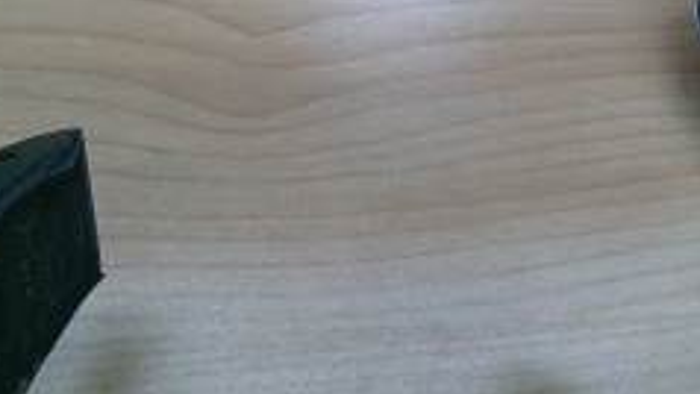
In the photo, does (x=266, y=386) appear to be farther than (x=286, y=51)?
No

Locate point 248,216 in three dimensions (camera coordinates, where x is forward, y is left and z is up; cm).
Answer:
(12.6, 2.0, -0.4)

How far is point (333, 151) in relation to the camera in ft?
0.448

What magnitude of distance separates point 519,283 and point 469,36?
6.6 centimetres

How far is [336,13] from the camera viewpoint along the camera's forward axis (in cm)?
15.8

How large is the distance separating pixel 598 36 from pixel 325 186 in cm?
8.8

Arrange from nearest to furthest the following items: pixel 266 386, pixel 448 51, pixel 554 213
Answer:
pixel 266 386 → pixel 554 213 → pixel 448 51

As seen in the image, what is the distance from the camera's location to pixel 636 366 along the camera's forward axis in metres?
0.120

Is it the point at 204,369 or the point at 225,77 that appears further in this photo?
the point at 225,77

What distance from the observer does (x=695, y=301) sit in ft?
0.422

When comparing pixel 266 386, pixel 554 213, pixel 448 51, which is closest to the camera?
pixel 266 386

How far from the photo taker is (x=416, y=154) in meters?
0.139

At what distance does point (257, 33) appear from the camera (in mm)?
152

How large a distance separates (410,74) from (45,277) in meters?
0.097

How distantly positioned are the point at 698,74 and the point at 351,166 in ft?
0.317

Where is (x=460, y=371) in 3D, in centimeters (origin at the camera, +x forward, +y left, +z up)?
(11.5, -1.9, -3.1)

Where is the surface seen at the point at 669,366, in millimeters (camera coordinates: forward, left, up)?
(121, -59, -31)

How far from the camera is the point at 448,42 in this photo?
0.158 m

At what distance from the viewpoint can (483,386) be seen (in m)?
0.115

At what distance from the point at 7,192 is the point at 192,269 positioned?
5.3 cm

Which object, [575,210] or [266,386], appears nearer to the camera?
[266,386]

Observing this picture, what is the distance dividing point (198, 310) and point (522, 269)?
0.062 m

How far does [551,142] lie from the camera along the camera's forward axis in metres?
0.145
